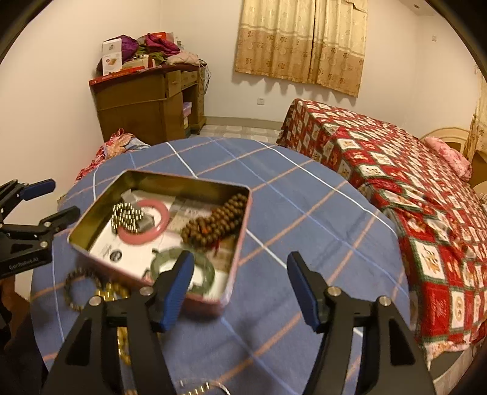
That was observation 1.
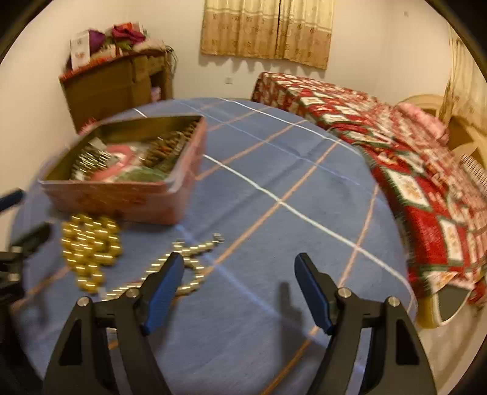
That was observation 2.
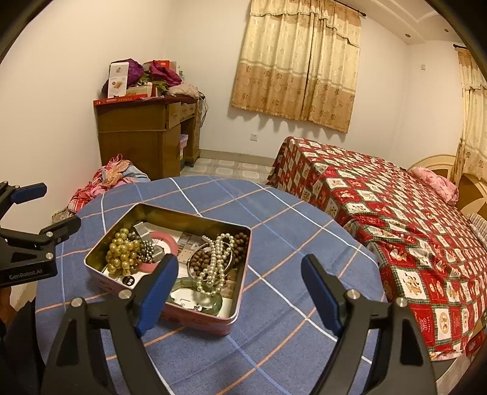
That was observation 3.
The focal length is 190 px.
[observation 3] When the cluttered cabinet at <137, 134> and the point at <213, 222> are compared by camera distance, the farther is the cluttered cabinet at <137, 134>.
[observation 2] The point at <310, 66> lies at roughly 170.0 cm from the camera.
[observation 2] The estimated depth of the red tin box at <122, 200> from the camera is 14.1 cm.
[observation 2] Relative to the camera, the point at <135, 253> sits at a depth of 13.9 cm.
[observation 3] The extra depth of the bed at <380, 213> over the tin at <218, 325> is 29.2 cm.
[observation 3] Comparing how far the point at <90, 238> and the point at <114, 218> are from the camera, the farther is the point at <114, 218>.
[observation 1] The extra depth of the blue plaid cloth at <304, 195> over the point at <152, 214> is 5.1 cm.
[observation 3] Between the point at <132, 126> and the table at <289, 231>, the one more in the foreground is the table at <289, 231>.
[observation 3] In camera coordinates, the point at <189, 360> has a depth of 14.3 cm.
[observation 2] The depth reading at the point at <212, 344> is 9.5 cm.
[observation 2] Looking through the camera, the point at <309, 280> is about 8.7 cm away.
